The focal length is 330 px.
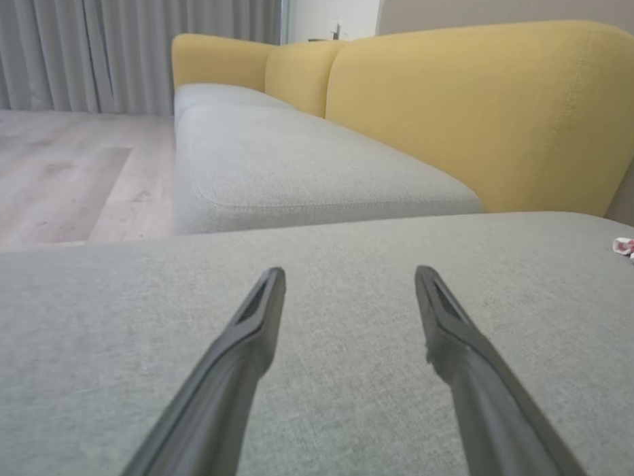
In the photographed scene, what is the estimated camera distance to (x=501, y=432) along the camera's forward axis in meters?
0.057

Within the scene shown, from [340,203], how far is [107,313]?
0.387 metres

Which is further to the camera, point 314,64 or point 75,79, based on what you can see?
point 75,79

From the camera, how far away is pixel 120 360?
0.152 metres

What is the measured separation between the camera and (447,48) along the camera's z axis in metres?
0.812

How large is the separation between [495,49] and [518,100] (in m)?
0.146

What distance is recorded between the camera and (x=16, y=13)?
2.590m

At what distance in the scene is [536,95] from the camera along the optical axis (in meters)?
0.586

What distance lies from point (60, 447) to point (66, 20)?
3.632 metres

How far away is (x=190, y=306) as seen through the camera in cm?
19.1

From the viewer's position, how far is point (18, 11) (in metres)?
2.586

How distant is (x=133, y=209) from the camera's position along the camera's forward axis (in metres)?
1.247

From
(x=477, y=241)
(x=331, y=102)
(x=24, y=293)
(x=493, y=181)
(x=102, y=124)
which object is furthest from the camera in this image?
(x=102, y=124)

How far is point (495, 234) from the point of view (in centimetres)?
33.5

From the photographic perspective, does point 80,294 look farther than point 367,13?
No

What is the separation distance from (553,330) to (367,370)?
0.125 metres

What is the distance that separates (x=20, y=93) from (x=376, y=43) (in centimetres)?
308.7

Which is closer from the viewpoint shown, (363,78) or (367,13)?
(363,78)

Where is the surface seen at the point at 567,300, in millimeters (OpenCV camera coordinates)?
(178, 45, 217)

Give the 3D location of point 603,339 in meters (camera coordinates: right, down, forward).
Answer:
(0.175, 0.062, 0.181)

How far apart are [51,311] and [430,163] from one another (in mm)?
836

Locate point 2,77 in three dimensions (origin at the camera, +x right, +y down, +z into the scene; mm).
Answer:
(-2460, -1254, 2730)

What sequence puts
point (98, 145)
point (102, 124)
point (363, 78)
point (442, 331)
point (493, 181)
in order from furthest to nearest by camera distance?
point (102, 124) > point (98, 145) > point (363, 78) > point (493, 181) > point (442, 331)
